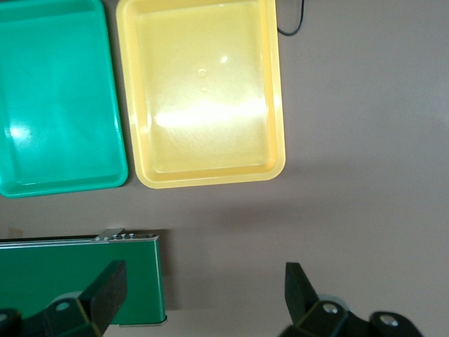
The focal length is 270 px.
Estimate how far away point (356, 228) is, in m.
0.508
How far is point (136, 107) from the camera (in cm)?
47.5
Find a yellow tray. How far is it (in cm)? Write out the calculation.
Pixel: (200, 59)
Edges: (126, 95), (280, 84)
Size in the image = sqrt((280 - 126)^2 + (95 - 84)^2) = 154 px
Real size: about 26.5 cm
Depth = focal length * real size / size in the image = 270 * 26.5 / 154 = 46.5 cm
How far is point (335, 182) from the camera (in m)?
0.499
